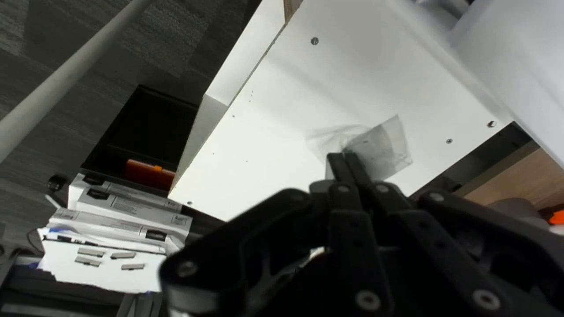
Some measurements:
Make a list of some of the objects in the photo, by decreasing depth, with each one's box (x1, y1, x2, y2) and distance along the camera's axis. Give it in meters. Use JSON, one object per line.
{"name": "black open box", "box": [81, 86, 198, 197], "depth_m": 1.109}
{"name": "orange object", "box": [125, 159, 175, 191], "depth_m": 1.000}
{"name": "white cardboard box", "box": [67, 173, 182, 213], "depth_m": 0.850}
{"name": "white cardboard box", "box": [76, 188, 193, 236], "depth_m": 0.821}
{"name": "white cardboard box", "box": [47, 208, 186, 255], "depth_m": 0.797}
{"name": "white pole", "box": [0, 0, 153, 162], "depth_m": 0.441}

